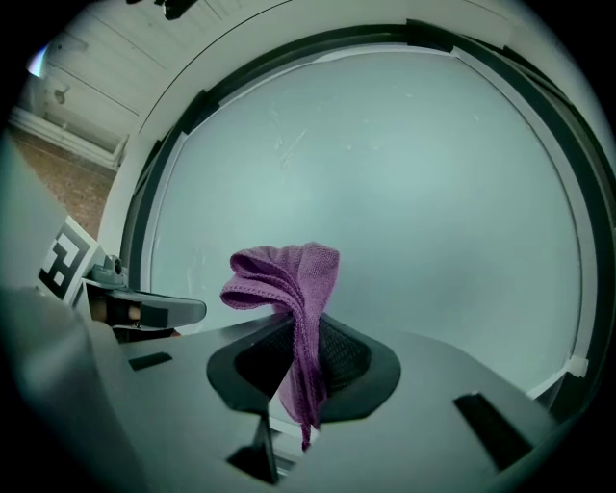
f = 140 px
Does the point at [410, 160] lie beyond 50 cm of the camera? No
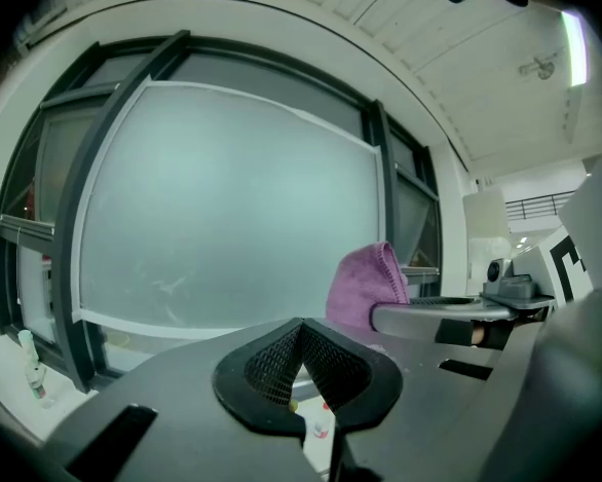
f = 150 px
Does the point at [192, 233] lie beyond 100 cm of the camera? No
